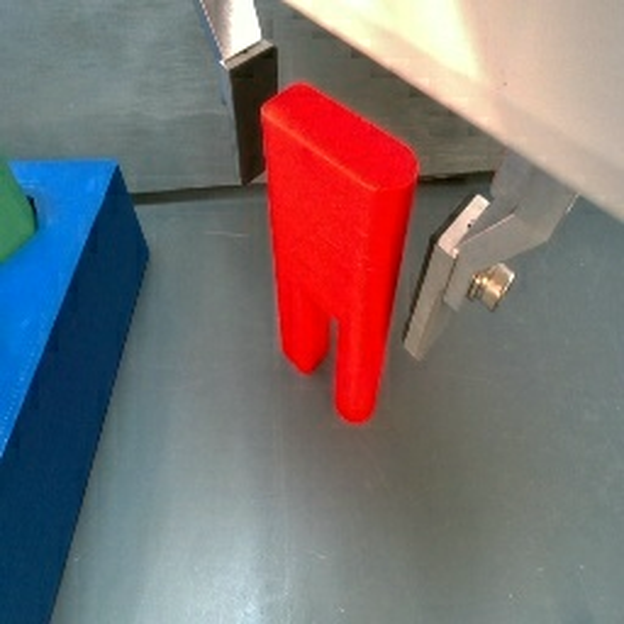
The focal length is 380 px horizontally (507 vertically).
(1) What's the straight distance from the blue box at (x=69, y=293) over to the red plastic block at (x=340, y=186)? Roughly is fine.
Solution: 12 centimeters
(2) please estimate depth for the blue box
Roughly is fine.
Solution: 16 centimeters
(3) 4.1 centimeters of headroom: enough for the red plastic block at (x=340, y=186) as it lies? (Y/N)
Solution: N
